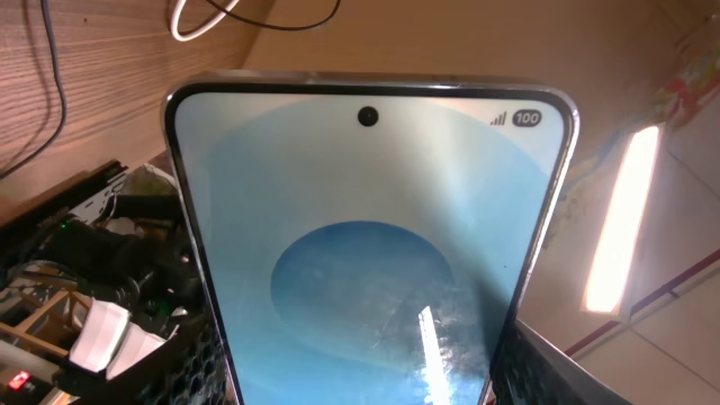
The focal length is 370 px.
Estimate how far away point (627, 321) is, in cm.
228.8
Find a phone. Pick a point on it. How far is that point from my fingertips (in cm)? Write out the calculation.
Where the fingertips would meet: at (357, 333), depth ~ 9.5 cm
Phone: at (368, 187), depth ~ 6.8 cm
Forward = object depth - fingertip depth = 6.8 - 9.5 = -2.7 cm
Right of the fingertips ~ 0.2 cm
Down from the fingertips ~ -3.7 cm
Total distance = sqrt(forward**2 + right**2 + down**2) = sqrt((-2.7)**2 + 0.2**2 + (-3.7)**2) = 4.6 cm
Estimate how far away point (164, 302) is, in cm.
45.6
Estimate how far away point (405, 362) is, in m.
0.088
